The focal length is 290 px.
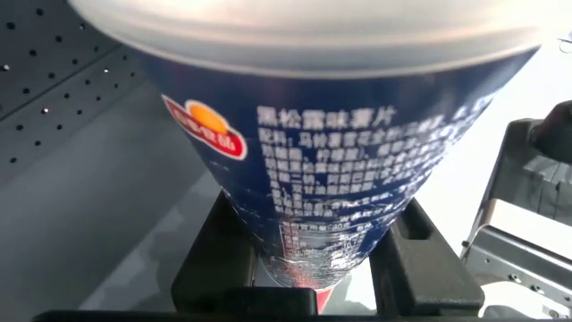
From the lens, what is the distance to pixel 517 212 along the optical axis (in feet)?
1.316

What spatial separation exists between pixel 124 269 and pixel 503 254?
453mm

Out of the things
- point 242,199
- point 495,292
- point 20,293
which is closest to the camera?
point 242,199

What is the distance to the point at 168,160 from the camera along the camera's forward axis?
297 millimetres

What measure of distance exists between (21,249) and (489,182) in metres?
0.586

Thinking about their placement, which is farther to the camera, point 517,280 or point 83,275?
point 517,280

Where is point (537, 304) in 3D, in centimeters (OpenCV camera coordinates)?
(30.6, 16.9, 35.2)

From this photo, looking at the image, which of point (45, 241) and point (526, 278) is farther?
point (526, 278)

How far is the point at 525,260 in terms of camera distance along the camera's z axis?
0.379 metres

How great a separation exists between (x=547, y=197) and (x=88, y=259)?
57.0 cm

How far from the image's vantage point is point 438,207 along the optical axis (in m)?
0.418

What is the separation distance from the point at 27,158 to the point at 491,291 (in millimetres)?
531

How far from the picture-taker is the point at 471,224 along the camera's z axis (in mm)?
443

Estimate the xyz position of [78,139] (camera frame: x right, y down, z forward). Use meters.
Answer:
(-0.214, -0.026, 0.299)

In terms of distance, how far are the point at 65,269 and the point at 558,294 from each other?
533 millimetres

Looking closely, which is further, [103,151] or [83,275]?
[103,151]

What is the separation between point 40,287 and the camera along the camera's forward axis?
0.224 m

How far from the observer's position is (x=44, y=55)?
0.832 ft

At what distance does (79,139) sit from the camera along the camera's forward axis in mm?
300

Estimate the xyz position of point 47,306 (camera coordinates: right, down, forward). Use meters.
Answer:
(-0.178, 0.106, 0.217)

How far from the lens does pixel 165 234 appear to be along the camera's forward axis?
25.5 cm

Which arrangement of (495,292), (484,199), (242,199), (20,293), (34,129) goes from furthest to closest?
(484,199)
(495,292)
(34,129)
(20,293)
(242,199)

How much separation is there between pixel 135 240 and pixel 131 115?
0.148 m
